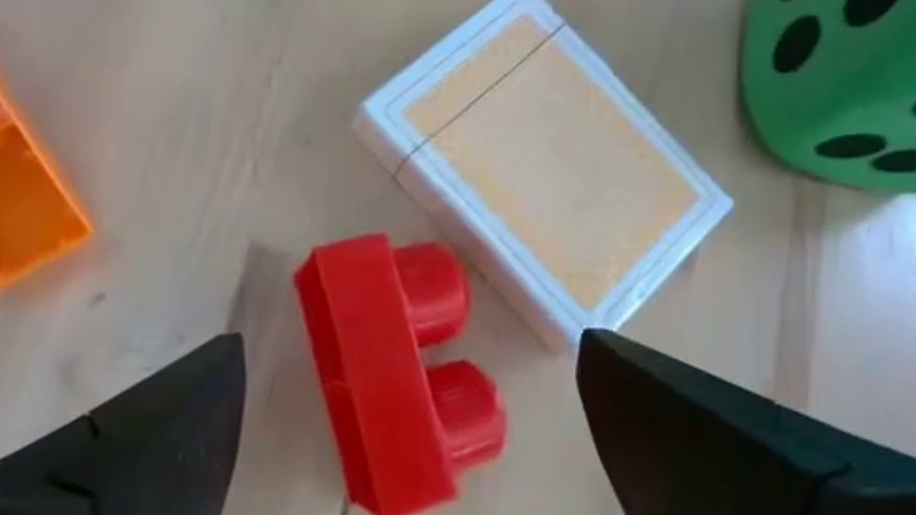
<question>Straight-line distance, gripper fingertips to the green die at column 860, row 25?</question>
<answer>6.0 in.</answer>
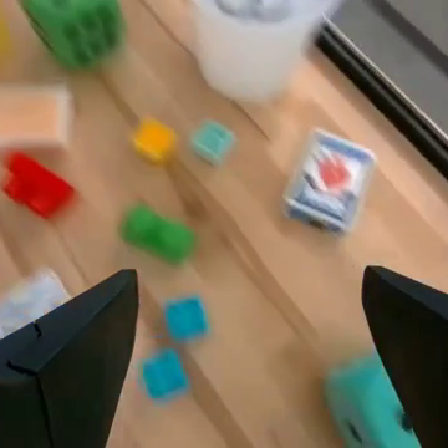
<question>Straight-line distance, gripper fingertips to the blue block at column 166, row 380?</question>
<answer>9.6 in.</answer>
